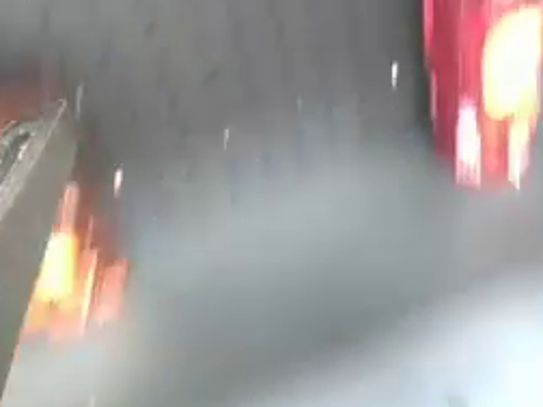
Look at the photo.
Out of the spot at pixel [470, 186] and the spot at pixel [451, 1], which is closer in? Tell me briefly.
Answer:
Pretty sure it's the spot at pixel [451, 1].
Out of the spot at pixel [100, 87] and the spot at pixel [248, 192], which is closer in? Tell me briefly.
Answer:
Pretty sure it's the spot at pixel [100, 87].
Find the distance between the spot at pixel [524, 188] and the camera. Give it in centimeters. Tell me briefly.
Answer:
The depth is 46.1 cm.
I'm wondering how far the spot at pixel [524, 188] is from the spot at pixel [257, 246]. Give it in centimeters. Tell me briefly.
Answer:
Just about 18.0 cm.
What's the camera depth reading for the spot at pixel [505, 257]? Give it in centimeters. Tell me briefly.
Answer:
42.0 cm, roughly.
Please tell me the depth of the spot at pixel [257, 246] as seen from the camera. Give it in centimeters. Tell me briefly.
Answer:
Its depth is about 44.8 cm.
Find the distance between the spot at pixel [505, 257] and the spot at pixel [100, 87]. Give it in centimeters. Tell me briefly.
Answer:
roughly 25.6 cm
